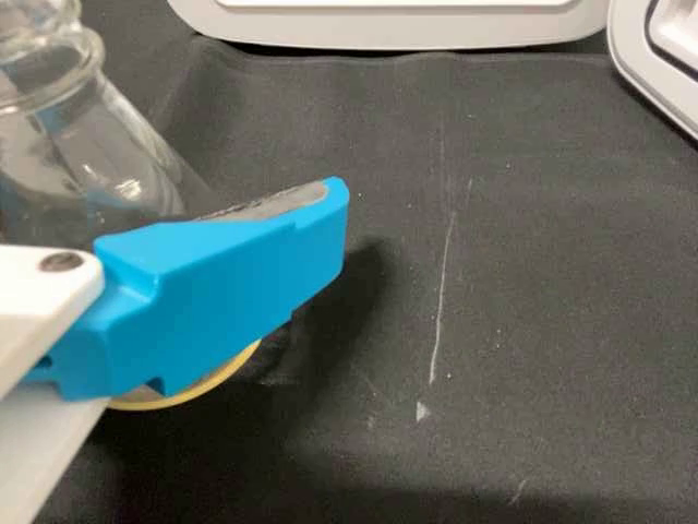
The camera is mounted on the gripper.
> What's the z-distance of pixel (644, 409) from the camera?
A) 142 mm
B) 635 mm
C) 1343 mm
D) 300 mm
A
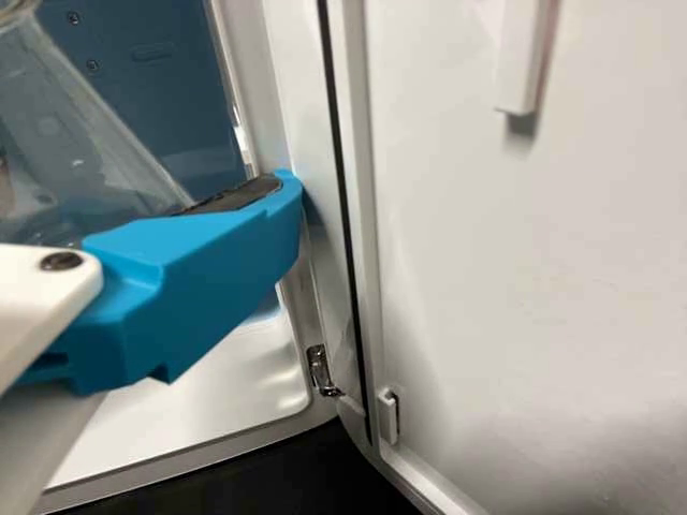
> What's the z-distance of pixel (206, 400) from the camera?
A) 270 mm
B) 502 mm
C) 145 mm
A
